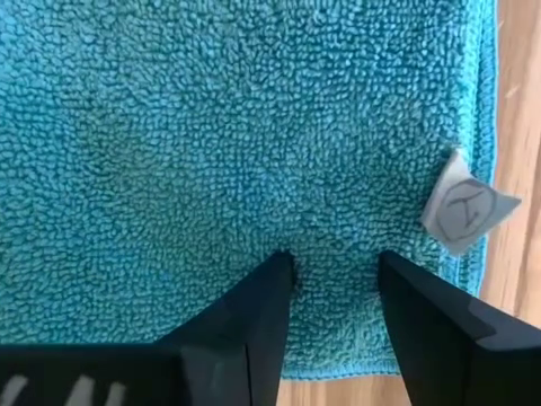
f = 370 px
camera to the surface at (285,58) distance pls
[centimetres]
Around 9.8 cm.
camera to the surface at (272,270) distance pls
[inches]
Around 3.5 in.
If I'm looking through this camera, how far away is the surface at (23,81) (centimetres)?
Around 10.5 cm.
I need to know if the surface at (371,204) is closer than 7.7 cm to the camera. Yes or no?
No.
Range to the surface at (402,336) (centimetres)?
Around 8.4 cm.
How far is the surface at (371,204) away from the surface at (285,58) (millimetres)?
Around 46 mm.
